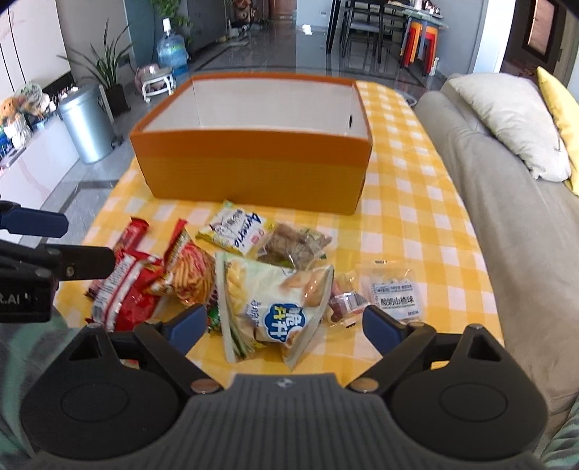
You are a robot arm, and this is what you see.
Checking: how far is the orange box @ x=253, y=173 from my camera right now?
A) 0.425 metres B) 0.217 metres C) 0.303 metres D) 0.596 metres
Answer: C
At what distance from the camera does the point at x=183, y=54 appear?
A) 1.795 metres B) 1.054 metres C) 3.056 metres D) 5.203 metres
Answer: A
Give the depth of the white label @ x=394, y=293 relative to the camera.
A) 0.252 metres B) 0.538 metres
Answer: A
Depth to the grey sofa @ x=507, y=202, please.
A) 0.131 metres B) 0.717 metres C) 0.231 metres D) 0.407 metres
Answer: D
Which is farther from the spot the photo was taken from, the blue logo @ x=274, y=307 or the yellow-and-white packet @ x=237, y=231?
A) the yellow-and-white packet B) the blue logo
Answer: A
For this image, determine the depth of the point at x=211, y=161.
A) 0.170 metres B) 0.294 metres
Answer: B
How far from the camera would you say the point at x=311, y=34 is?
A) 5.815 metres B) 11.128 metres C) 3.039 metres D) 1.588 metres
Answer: C
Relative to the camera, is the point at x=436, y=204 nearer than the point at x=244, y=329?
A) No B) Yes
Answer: A
